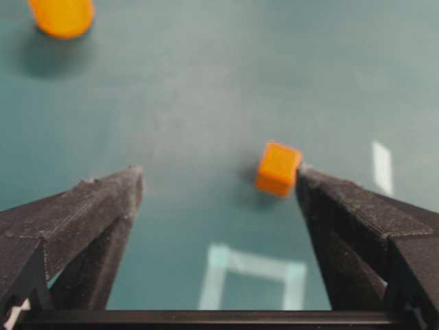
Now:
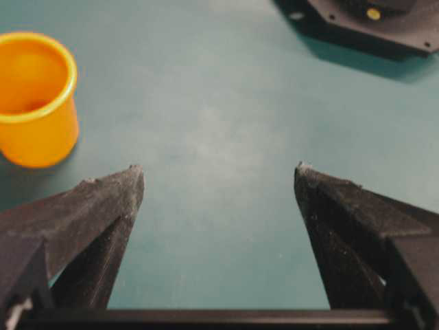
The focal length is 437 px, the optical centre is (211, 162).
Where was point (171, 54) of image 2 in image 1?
out of view
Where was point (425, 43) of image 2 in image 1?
out of view
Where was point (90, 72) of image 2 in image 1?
out of view
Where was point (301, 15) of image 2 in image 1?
out of view
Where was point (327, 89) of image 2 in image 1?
out of view
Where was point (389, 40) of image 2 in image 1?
out of view
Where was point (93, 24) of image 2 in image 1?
out of view
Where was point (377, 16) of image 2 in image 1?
out of view
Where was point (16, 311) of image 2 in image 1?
on the gripper
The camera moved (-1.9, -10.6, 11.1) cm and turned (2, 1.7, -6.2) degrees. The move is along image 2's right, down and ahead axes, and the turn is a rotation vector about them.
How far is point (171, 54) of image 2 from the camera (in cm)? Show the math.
Same point in image 1: out of view, so can't triangulate
Estimated depth ≈ 33.4 cm
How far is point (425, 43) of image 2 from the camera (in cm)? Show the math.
Same point in image 1: out of view, so can't triangulate
Estimated depth ≈ 34.4 cm
